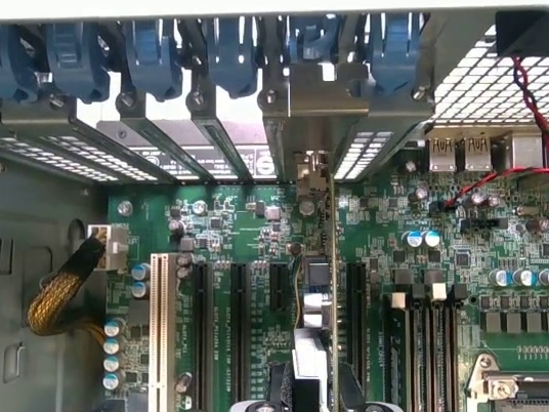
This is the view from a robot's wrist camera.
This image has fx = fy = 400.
* **farther target (the spot at pixel (434, 307), the spot at pixel (195, 124)):** the spot at pixel (434, 307)
* **the spot at pixel (109, 288) ↔ the spot at pixel (434, 307) distance:** 17.4 cm
* **measured depth of the spot at pixel (499, 216):** 21.4 cm
* **lens-to-spot at pixel (109, 288) distance:** 21.9 cm
